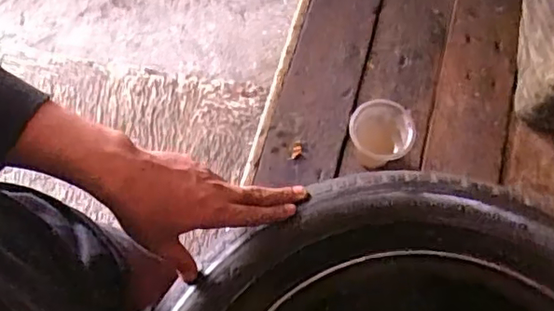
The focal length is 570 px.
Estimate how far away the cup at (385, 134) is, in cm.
68.0
